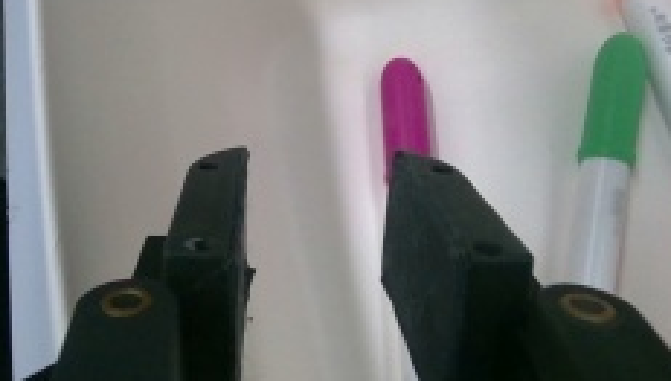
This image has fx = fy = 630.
Looking at the magenta marker at [405, 132] and pixel [228, 280], what sits nearer the lens is pixel [228, 280].
Of pixel [599, 260] and pixel [428, 36], the one in front from the camera's view is pixel [599, 260].
For pixel [129, 292] versus pixel [184, 158], closer to the camera is pixel [129, 292].
Given pixel [137, 42] and pixel [591, 216], the farther one from the lens is pixel [591, 216].
The distance of pixel [228, 280] from the magenta marker at [405, 132] is about 6.1 inches.
